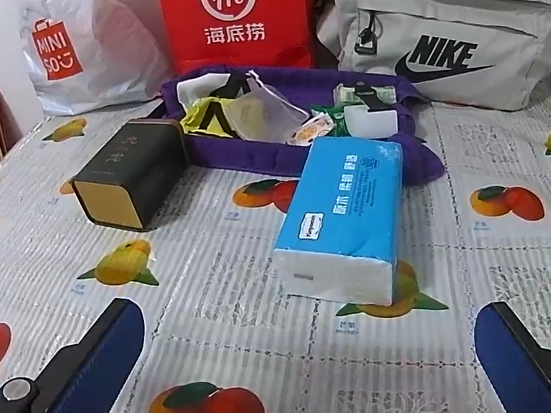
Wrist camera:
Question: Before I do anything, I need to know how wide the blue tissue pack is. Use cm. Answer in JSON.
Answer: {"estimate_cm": 8.6}

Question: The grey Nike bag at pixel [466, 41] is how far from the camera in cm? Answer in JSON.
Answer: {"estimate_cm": 51.8}

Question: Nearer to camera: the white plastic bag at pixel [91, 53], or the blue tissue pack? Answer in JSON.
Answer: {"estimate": "blue tissue pack"}

